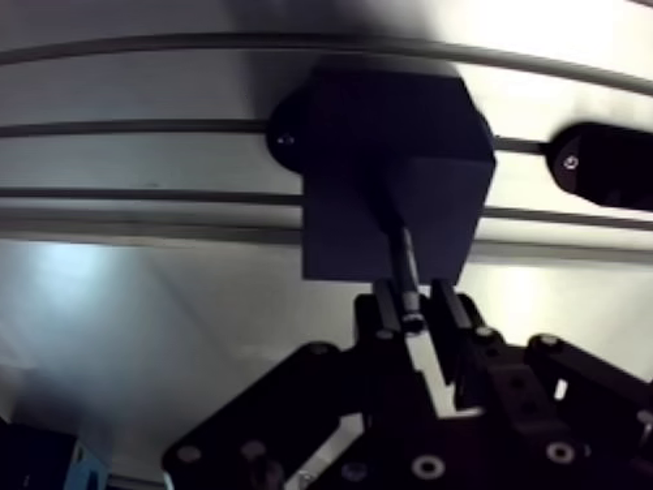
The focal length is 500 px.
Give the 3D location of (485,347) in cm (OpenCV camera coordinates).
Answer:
(4.3, 2.8, 12.8)

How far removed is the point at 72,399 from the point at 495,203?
0.485 meters

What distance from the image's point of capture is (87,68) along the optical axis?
0.229 metres

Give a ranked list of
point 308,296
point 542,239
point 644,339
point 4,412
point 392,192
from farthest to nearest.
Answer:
point 4,412, point 644,339, point 308,296, point 542,239, point 392,192

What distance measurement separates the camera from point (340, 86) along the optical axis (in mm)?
216

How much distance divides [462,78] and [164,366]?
13.58 inches

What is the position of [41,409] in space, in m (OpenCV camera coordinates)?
(-0.360, 0.208, 0.532)

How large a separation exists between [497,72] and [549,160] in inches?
2.50

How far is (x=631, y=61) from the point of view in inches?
8.31

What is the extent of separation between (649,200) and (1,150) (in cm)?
38.4

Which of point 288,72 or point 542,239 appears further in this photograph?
point 542,239

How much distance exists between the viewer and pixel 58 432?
58.3 cm

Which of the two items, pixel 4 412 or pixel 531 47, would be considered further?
pixel 4 412

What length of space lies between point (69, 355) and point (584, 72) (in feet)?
1.542

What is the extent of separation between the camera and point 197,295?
0.347 meters

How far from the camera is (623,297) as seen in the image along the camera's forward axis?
0.332 metres

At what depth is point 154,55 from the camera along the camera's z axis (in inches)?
8.87

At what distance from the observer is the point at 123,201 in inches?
11.71

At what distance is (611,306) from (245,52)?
317mm

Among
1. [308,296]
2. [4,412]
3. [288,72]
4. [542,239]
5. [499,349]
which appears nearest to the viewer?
[499,349]

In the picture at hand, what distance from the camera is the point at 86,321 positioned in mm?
379

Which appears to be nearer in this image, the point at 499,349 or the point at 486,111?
the point at 499,349

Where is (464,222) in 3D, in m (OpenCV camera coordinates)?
(0.058, -0.010, 0.205)
